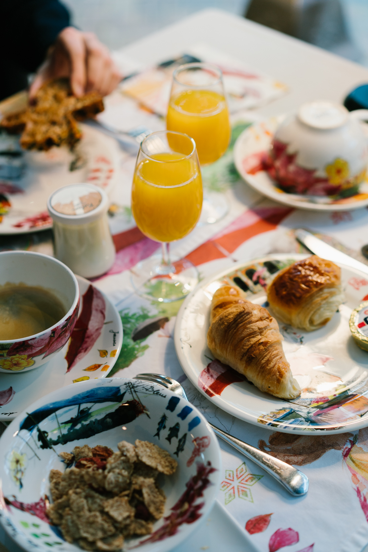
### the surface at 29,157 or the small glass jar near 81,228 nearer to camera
small glass jar near 81,228

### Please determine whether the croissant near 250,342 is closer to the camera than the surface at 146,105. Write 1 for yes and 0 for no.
1

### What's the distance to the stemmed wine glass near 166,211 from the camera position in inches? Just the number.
21.4

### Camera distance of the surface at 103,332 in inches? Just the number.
20.1

